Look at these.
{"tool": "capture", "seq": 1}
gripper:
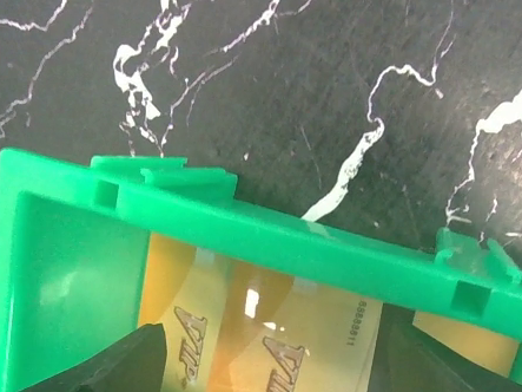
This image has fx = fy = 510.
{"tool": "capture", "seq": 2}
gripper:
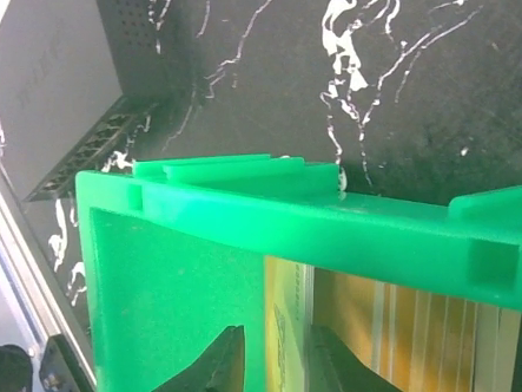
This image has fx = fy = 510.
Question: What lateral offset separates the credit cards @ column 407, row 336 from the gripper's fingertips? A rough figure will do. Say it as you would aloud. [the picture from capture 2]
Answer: right: five centimetres

